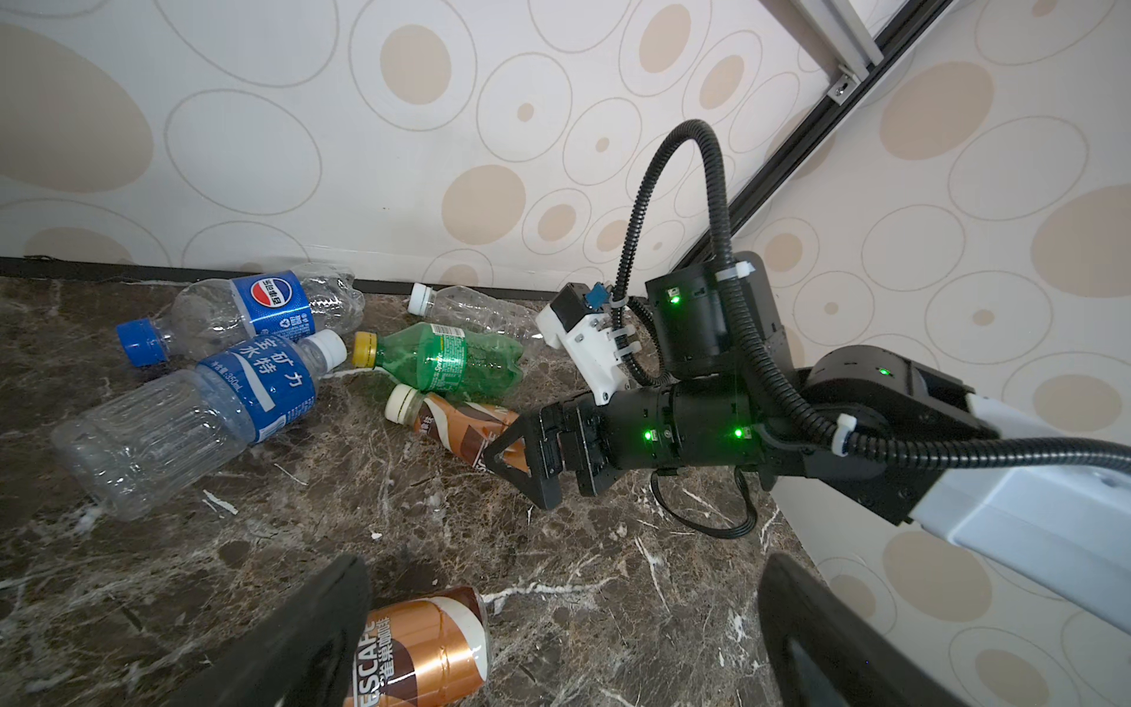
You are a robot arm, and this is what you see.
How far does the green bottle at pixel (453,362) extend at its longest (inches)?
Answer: I'd put the green bottle at pixel (453,362) at 6.3 in.
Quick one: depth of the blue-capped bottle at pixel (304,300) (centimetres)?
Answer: 32.9 cm or so.
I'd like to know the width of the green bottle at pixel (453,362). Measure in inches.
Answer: Maybe 2.3 in.
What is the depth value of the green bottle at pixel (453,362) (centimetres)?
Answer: It's about 36.9 cm away.
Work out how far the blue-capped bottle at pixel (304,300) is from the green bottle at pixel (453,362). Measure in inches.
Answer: That's roughly 5.1 in.
